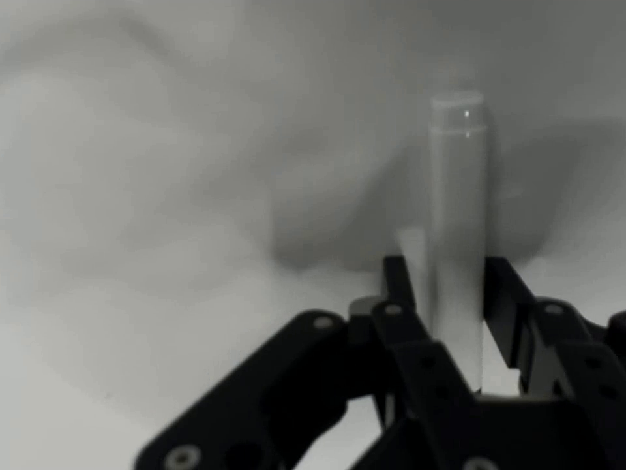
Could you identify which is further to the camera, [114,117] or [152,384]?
[152,384]

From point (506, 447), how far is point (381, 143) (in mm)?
96

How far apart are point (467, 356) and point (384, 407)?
2.87 inches

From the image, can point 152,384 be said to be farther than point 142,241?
Yes

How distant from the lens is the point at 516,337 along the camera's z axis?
0.132 m

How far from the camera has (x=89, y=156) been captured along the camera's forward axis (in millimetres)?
149

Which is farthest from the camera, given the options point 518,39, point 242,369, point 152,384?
point 152,384

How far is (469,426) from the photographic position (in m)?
0.075

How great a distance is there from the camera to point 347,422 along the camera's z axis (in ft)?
0.671

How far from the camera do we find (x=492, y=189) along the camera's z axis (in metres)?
0.154

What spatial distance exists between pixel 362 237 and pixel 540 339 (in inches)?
2.72

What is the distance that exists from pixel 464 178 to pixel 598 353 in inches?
2.68

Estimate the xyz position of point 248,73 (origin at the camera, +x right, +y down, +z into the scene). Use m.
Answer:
(-0.018, -0.045, 0.137)

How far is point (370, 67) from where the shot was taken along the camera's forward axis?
136 mm

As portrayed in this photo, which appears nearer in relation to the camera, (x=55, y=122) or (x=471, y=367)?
(x=55, y=122)

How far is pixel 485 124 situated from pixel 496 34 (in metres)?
0.026

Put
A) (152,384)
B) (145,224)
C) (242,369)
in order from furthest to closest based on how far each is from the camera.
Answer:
(152,384) > (145,224) > (242,369)

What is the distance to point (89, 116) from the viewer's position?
0.470 ft

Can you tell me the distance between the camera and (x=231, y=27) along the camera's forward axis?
0.132 metres

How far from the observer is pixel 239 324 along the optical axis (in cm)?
18.0

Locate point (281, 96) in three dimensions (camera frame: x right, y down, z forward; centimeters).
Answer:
(-0.9, -4.0, 14.0)

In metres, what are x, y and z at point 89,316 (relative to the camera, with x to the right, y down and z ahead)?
(-0.078, 0.029, 0.177)

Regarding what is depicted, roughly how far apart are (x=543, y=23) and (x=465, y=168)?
4.6 centimetres
